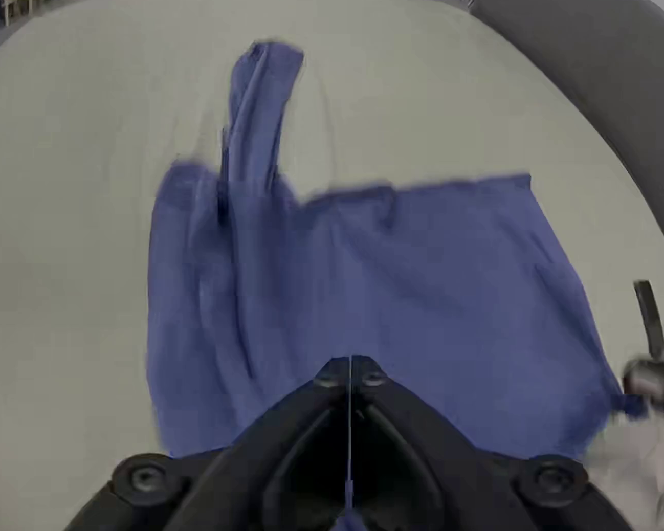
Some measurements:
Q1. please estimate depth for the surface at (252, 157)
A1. 298 millimeters

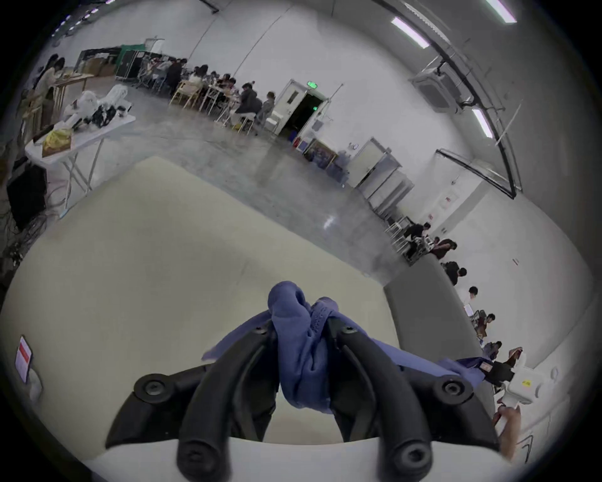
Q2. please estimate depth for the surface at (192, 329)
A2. 443 millimeters

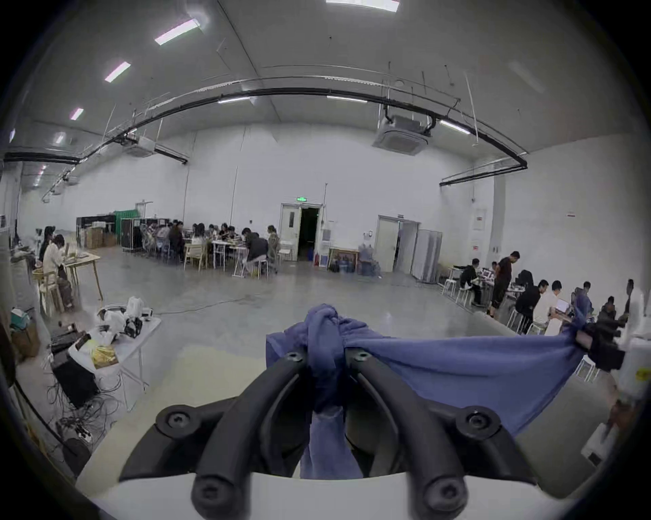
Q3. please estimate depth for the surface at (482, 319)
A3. 949 millimeters

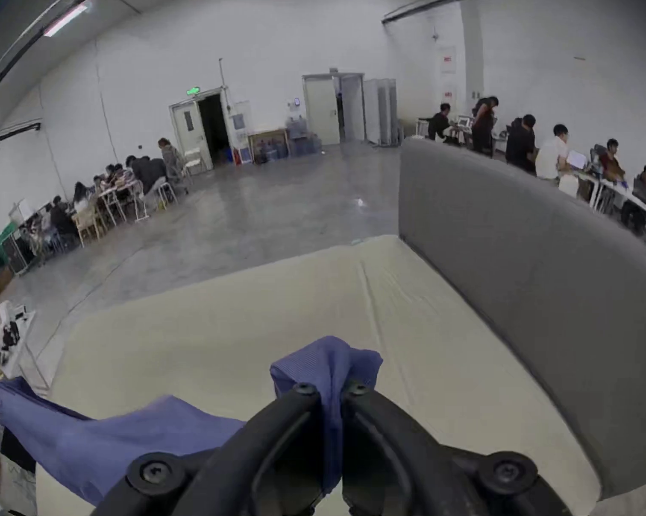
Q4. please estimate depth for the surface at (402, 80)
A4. 5483 millimeters

